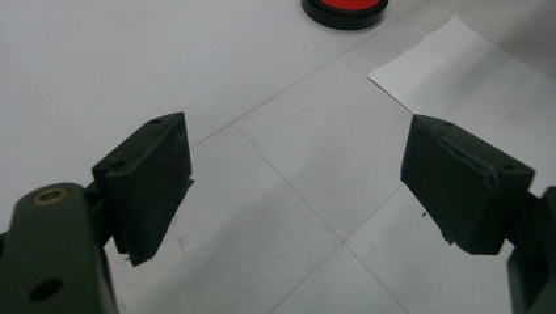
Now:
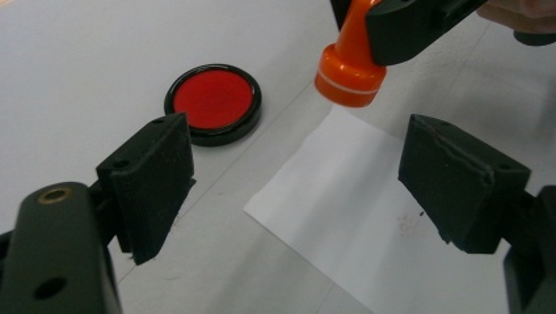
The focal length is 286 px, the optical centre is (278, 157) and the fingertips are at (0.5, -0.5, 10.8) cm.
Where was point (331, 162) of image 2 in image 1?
[445, 57]
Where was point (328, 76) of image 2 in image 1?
out of view
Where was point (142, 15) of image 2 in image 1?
out of view
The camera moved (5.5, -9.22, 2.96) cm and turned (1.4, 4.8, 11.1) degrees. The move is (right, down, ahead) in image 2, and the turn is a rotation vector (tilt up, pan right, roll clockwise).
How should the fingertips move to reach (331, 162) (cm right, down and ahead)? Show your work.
Match in image 1: (445, 57)
Lens distortion: small
With the camera's turn undone = (445, 57) rotated by (-1.4, -4.8, -11.1) degrees = (393, 42)
Parallax in y = 42 - 162 = -120 px
Pixels from centre = 42 - 157 = -115 px
Depth = (focal length · move down - pixels from centre · move ahead) / parallax = (286 · (-9.22) - (-115) · 2.96) / (-120) = (-2636.92 - (-340.4)) / (-120) = -2296.52 / (-120) = 19.1 cm
Right of the camera = (x - centre x) · depth / focal length = (331 - 278) · 19.1 / 286 = 3.5 cm
Down from the camera = (y - centre y) · depth / focal length = (162 - 157) · 19.1 / 286 = 0.3 cm
From the fingertips = (right, down, depth) - fingertips = (3.5, 0.3, 19.1) - (0.5, -0.5, 10.8) = (3.0, 0.8, 8.3) cm
If I closed now, would that point be between the fingertips? no
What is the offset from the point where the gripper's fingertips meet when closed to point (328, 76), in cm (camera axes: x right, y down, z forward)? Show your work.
Match in image 1: out of view, so can't triangulate
Estimated depth ≈ 10.8 cm
Right of the camera = (x - centre x) · depth / focal length = (328 - 278) · 10.8 / 286 = 1.9 cm
Down from the camera = (y - centre y) · depth / focal length = (76 - 157) · 10.8 / 286 = -3.1 cm
From the fingertips = (right, down, depth) - fingertips = (1.9, -3.1, 10.8) - (0.5, -0.5, 10.8) = (1.4, -2.6, 0.0) cm
If I closed now, would that point be between the fingertips? no
